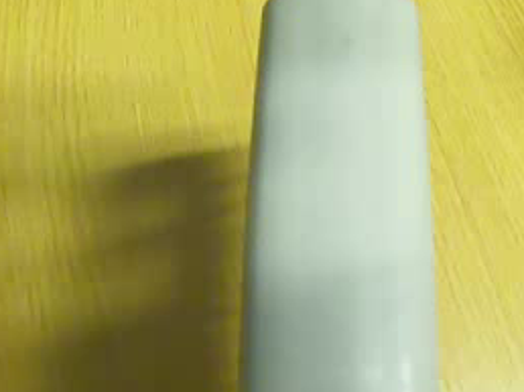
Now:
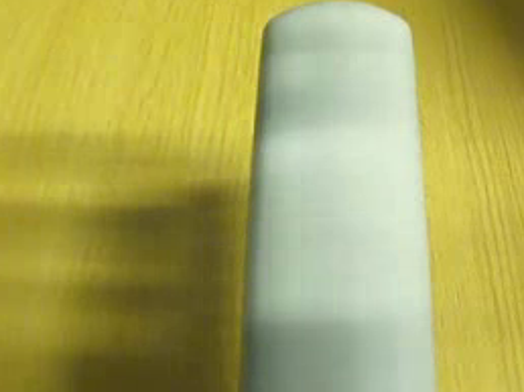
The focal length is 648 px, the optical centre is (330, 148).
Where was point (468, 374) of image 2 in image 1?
hidden
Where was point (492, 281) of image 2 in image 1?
hidden
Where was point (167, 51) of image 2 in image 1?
out of view
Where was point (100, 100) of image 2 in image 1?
out of view
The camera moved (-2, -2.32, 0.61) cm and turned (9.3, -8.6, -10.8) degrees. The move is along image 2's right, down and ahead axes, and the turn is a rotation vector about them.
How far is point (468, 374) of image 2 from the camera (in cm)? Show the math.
Same point in image 1: hidden, so can't triangulate
Estimated depth: about 23.8 cm
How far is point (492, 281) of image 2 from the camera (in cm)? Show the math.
Same point in image 1: hidden, so can't triangulate
Estimated depth: about 26.7 cm
